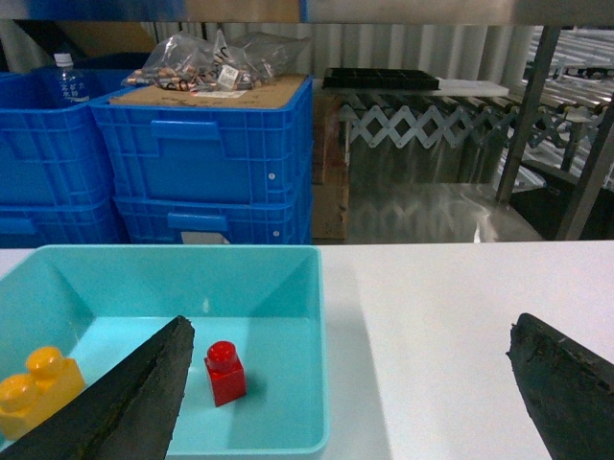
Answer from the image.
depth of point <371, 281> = 54.9 cm.
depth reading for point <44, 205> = 63.9 cm.
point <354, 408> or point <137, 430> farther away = Point <354, 408>.
